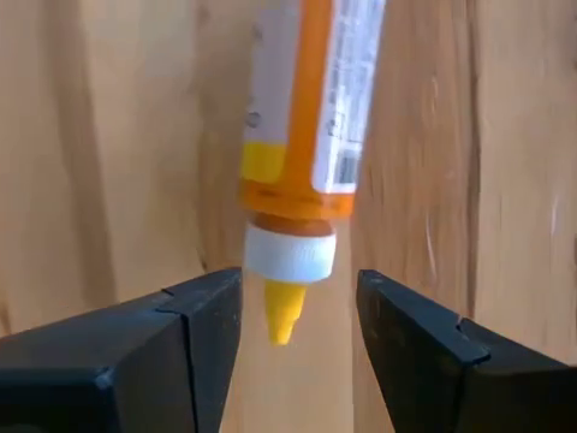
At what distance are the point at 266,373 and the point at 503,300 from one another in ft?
0.308

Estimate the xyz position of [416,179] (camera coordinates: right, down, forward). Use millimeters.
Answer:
(45, -13, 140)

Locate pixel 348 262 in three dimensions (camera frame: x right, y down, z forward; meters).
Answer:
(0.022, 0.017, 0.146)

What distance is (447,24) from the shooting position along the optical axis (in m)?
0.130

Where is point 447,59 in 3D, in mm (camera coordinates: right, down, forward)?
(53, -52, 132)

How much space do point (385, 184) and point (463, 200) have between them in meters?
0.028

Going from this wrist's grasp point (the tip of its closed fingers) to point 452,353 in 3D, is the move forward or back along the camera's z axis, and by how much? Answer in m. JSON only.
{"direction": "back", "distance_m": 0.046}

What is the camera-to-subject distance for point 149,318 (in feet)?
0.207

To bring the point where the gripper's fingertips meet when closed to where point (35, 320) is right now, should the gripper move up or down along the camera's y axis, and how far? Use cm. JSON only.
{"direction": "down", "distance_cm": 2.3}

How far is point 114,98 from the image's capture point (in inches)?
5.34

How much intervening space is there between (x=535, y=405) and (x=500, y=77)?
118mm

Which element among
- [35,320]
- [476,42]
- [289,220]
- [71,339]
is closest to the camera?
[71,339]

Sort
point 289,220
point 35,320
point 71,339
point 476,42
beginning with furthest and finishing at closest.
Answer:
point 35,320 > point 476,42 > point 289,220 > point 71,339

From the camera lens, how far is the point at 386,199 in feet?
0.464

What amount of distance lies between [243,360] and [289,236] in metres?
0.071

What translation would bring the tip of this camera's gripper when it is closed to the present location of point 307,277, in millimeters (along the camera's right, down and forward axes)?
(0, -2, 0)

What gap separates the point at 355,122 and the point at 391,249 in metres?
0.059

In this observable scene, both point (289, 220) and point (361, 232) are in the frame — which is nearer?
point (289, 220)

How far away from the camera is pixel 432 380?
0.069 meters

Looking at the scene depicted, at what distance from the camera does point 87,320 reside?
0.201 ft

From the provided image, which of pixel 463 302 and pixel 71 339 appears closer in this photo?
pixel 71 339

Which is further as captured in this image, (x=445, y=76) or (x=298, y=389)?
(x=298, y=389)

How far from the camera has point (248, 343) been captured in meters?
0.152

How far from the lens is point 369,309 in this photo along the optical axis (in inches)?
3.78

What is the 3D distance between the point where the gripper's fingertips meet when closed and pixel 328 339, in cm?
5.3

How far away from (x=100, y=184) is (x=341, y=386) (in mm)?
122

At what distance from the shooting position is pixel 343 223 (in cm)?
14.3
